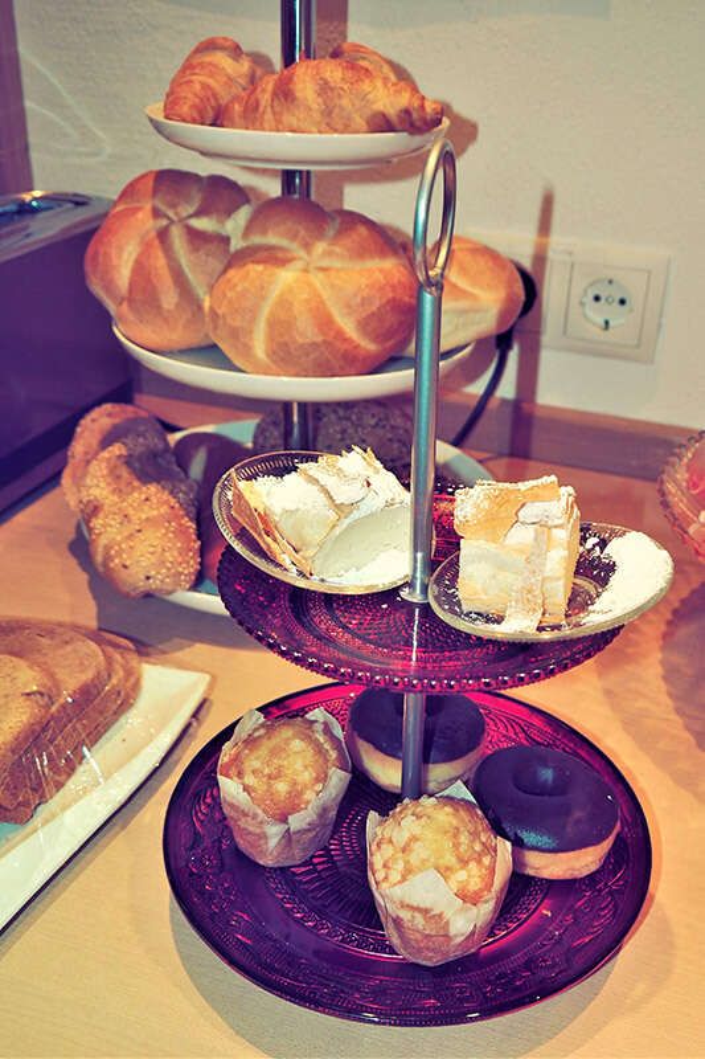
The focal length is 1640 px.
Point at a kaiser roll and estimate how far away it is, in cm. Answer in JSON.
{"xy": [312, 293], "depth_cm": 103.3}
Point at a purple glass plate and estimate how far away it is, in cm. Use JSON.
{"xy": [339, 911], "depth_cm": 88.0}
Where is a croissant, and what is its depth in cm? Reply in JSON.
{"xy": [331, 101], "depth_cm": 97.9}
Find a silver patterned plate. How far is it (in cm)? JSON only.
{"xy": [593, 593], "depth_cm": 83.7}
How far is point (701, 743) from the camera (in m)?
1.036
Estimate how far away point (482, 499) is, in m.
0.822
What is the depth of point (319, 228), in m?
1.058
